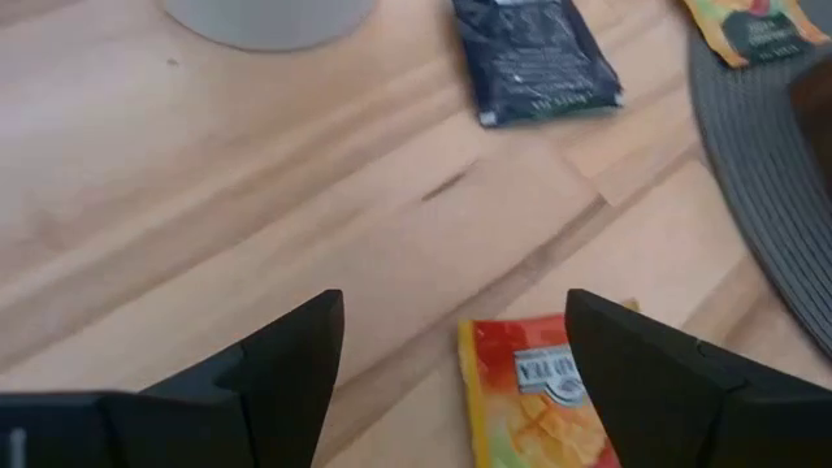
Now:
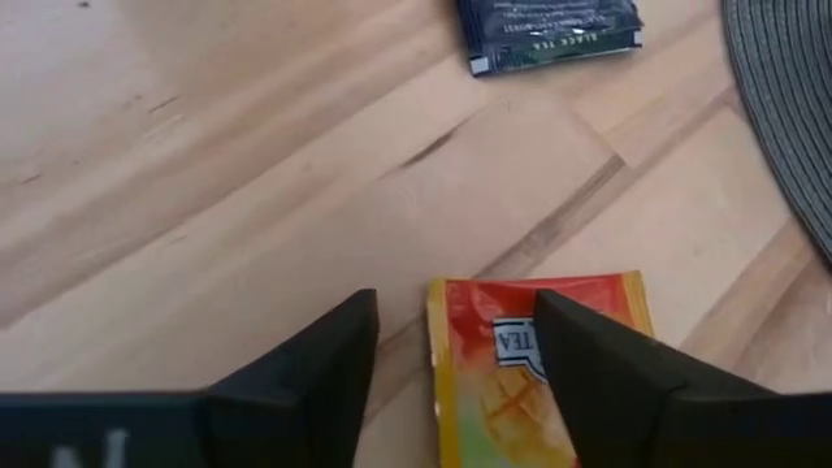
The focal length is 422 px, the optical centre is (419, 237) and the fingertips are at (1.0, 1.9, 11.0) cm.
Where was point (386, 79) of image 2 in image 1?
[411, 128]
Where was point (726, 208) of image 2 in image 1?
[693, 243]
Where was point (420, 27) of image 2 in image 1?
[440, 87]
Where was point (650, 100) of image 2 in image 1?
[630, 151]
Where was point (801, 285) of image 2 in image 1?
[756, 311]
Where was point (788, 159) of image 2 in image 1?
[745, 204]
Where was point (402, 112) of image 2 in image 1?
[422, 155]
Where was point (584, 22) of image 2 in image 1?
[574, 86]
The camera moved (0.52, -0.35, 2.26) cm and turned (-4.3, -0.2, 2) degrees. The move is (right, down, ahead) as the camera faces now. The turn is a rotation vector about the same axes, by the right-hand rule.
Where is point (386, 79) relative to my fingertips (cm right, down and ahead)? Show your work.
In image 1: (411, 128)
Lens distortion: small
With the camera's turn undone = (411, 128) rotated by (4.3, 0.2, -2) degrees = (408, 94)
Disparity in x = 408 − 386 = 22 px
Pixels from centre = 408 − 419 = -11 px
Depth = (focal length × move right − pixels from centre × move ahead) / disparity = (422 × 0.52 − (-11) × 2.26) / 22 = (219.44 − (-24.86)) / 22 = 244.3 / 22 = 11.1 cm
Right of the camera = (x − centre x) × depth / focal length = (386 − 419) × 11.1 / 422 = -0.9 cm
Down from the camera = (y − centre y) × depth / focal length = (79 − 237) × 11.1 / 422 = -4.2 cm
From the fingertips = (right, down, depth) − fingertips = (-0.9, -4.2, 11.1) − (1.0, 1.9, 11.0) = (-1.9, -6.1, 0.1) cm
Would the fingertips close on that exact spot? no
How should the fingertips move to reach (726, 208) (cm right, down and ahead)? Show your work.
In image 1: (693, 243)
Lens distortion: small
With the camera's turn undone = (693, 243) rotated by (4.3, 0.2, -2) degrees = (695, 202)
Disparity in x = 695 − 726 = -31 px
Pixels from centre = 695 − 419 = 276 px
Depth = (focal length × move right − pixels from centre × move ahead) / disparity = (422 × 0.52 − 276 × 2.26) / (-31) = (219.44 − 623.76) / (-31) = -404.32 / (-31) = 13.0 cm
Right of the camera = (x − centre x) × depth / focal length = (726 − 419) × 13.0 / 422 = 9.5 cm
Down from the camera = (y − centre y) × depth / focal length = (208 − 237) × 13.0 / 422 = -0.9 cm
From the fingertips = (right, down, depth) − fingertips = (9.5, -0.9, 13.0) − (1.0, 1.9, 11.0) = (8.5, -2.8, 2.0) cm
Would the fingertips close on that exact spot? no
